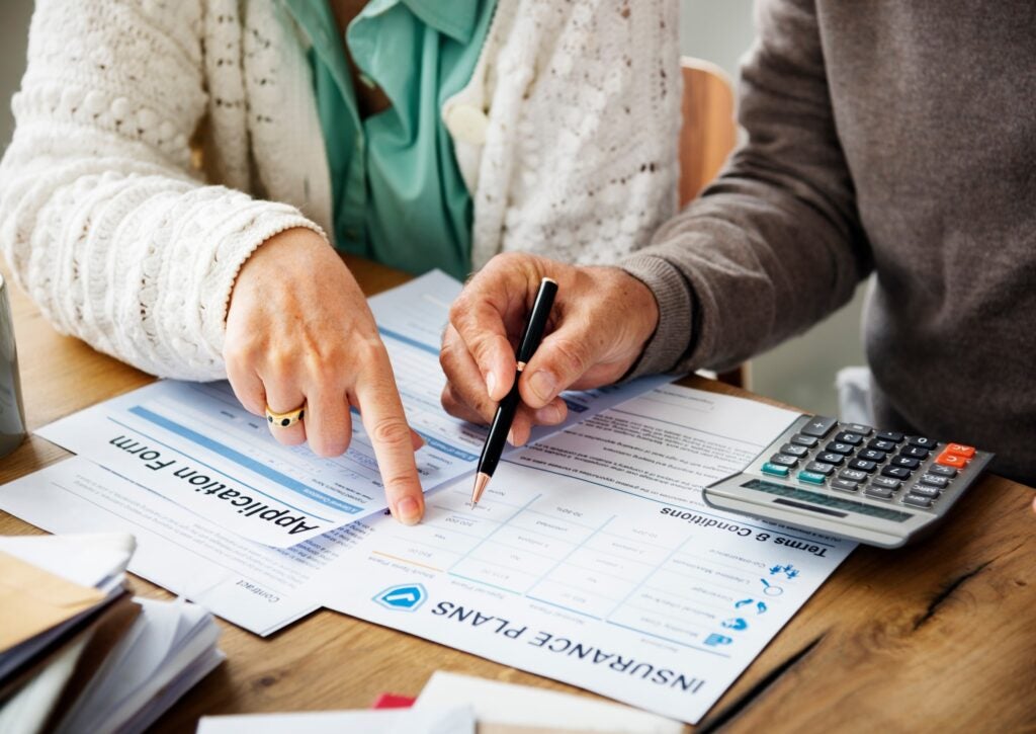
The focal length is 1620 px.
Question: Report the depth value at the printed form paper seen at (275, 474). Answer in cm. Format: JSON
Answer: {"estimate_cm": 89.6}

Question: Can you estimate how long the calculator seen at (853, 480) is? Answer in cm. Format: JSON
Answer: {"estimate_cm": 14.1}

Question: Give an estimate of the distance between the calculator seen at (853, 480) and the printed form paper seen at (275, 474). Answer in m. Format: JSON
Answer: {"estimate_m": 0.312}

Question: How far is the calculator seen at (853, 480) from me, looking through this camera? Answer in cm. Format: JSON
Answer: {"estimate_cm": 83.3}

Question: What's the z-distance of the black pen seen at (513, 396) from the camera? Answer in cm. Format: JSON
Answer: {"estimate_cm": 90.2}

